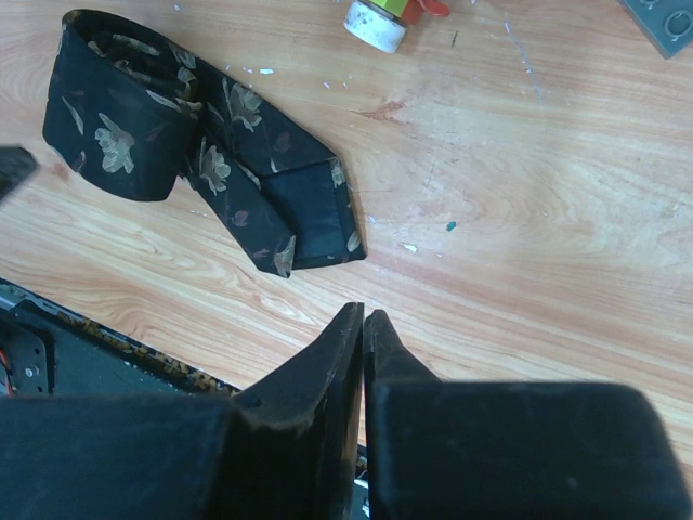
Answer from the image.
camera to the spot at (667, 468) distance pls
The depth is 29 millimeters.
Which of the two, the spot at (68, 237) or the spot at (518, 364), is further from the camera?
It would be the spot at (68, 237).
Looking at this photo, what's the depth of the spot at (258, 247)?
It's 271 millimeters away.
